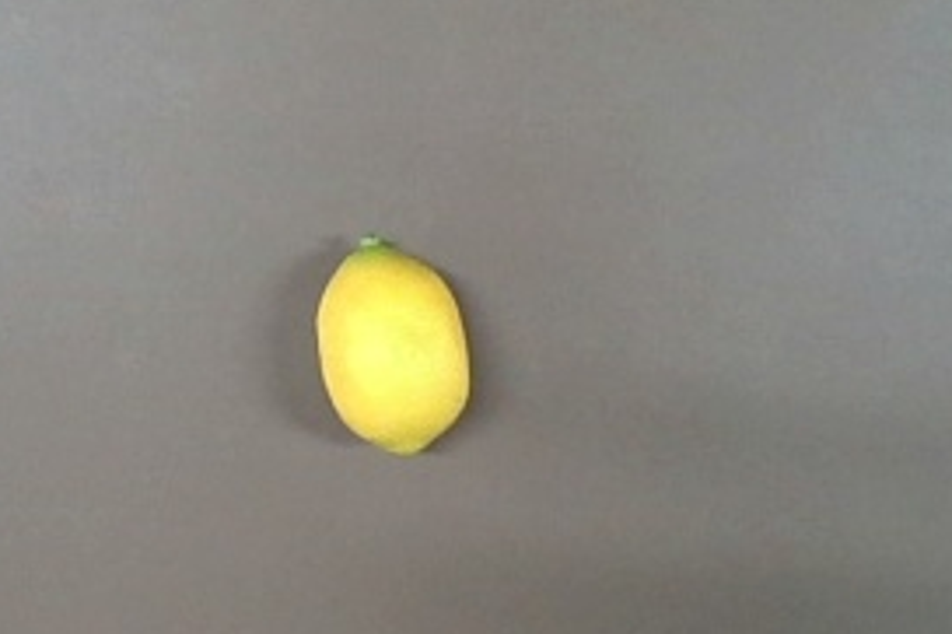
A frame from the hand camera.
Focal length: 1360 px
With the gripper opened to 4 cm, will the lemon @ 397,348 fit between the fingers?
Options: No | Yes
No
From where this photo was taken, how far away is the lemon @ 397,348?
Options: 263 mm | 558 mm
558 mm
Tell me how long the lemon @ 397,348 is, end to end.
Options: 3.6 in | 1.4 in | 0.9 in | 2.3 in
3.6 in
